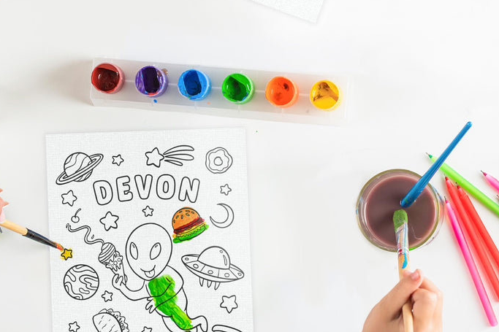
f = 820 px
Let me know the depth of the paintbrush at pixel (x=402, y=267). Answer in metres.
~0.679 meters

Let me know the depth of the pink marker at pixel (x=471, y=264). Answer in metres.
~0.769 meters

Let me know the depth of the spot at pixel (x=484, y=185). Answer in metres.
~0.777 meters

